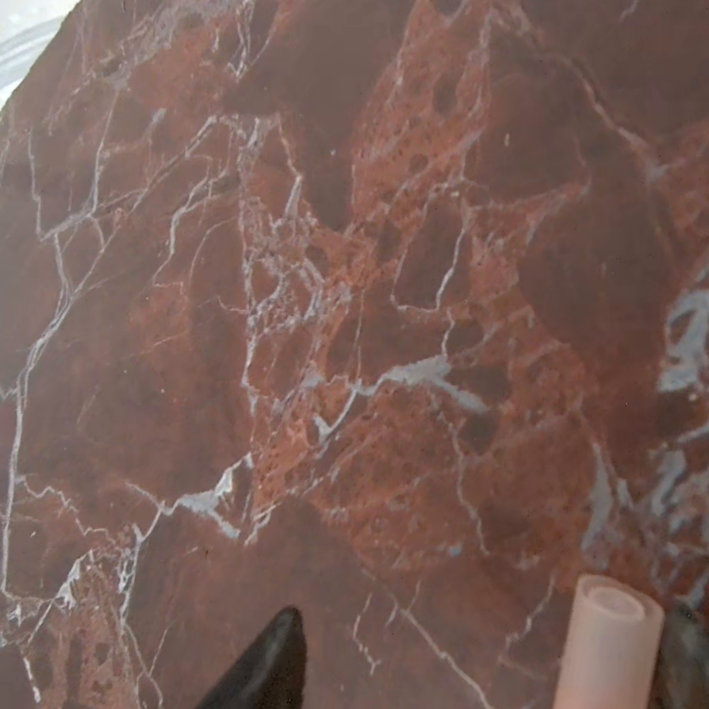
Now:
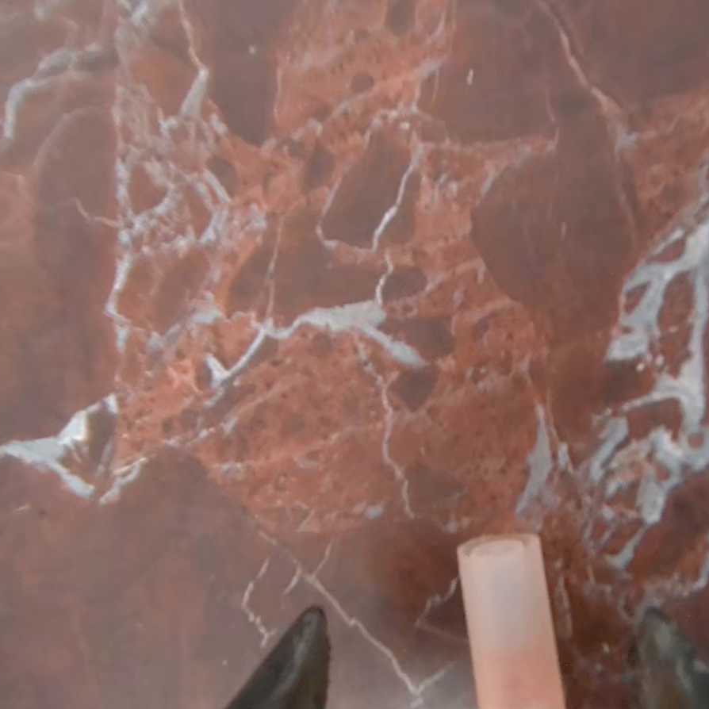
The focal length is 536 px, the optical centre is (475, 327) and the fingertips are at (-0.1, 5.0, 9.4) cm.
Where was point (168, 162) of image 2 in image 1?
[278, 256]
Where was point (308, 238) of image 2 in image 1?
[384, 305]
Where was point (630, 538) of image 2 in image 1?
[699, 576]
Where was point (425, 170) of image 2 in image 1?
[475, 231]
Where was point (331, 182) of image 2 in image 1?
[399, 253]
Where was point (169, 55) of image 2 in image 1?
[274, 169]
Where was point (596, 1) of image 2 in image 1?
[615, 46]
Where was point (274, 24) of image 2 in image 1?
[348, 127]
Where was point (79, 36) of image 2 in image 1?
[214, 167]
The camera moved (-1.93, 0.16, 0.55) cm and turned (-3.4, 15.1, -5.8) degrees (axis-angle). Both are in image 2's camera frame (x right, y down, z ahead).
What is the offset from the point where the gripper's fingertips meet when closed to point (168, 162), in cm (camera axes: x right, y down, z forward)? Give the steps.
Match in image 1: (278, 256)
Lens distortion: small
Without the rotation = (278, 256) rotated by (3.4, -15.1, 5.8) degrees = (104, 179)
Shift in x = 104 - 168 = -64 px
Pixels from centre = 104 - 475 = -371 px
Depth = (focal length * move right - pixels from centre * move ahead) / shift = (536 * (-1.93) - (-371) * 0.55) / (-64) = (-1034.48 - (-204.05)) / (-64) = -830.43 / (-64) = 13.0 cm
Right of the camera: about -7.5 cm
Down from the camera: about -3.7 cm
From the fingertips = (right, down, depth) - fingertips = (-7.5, -3.7, 13.0) - (-0.1, 5.0, 9.4) = (-7.4, -8.7, 3.6) cm
Between the fingers? no
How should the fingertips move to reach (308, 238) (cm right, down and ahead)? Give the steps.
Match in image 1: (384, 305)
Lens distortion: small
Without the rotation = (384, 305) rotated by (3.4, -15.1, 5.8) degrees = (232, 252)
Shift in x = 232 - 308 = -76 px
Pixels from centre = 232 - 475 = -243 px
Depth = (focal length * move right - pixels from centre * move ahead) / shift = (536 * (-1.93) - (-243) * 0.55) / (-76) = (-1034.48 - (-133.65)) / (-76) = -900.83 / (-76) = 11.9 cm
Right of the camera: about -3.7 cm
Down from the camera: about -1.8 cm
From the fingertips = (right, down, depth) - fingertips = (-3.7, -1.8, 11.9) - (-0.1, 5.0, 9.4) = (-3.6, -6.8, 2.5) cm
Between the fingers? no
